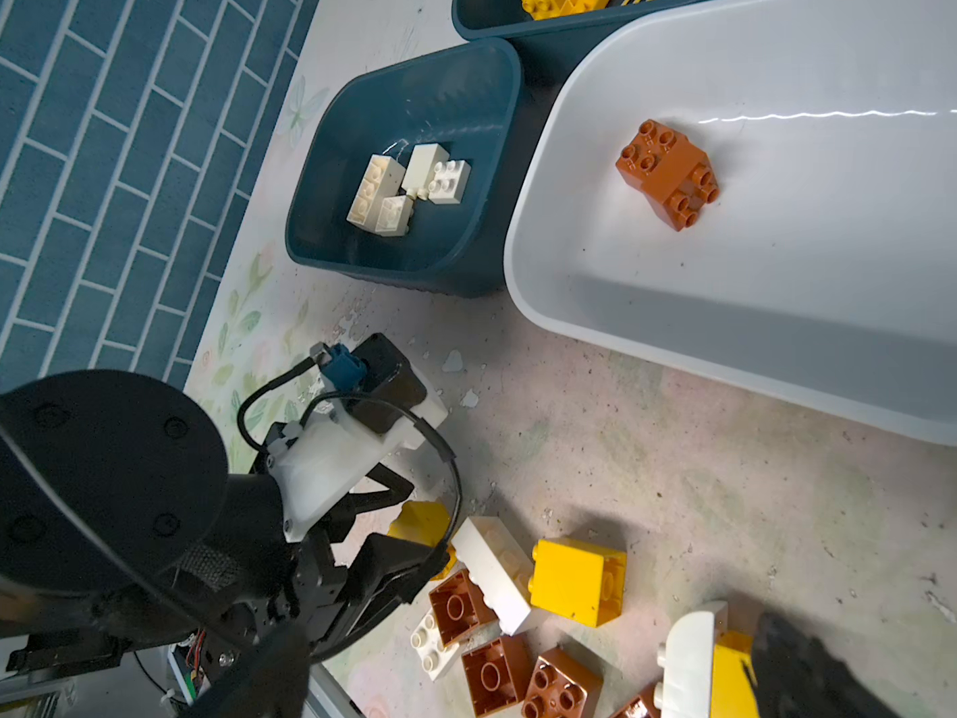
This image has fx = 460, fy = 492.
In the camera view, which horizontal direction from the gripper is the yellow brick at pixel (576, 584) in?
right
in the photo, does the brown lego at pixel (661, 165) have to go down or up to get to the yellow brick at pixel (576, 584)?
down
are your jaws right of the brown lego at pixel (661, 165)?
No
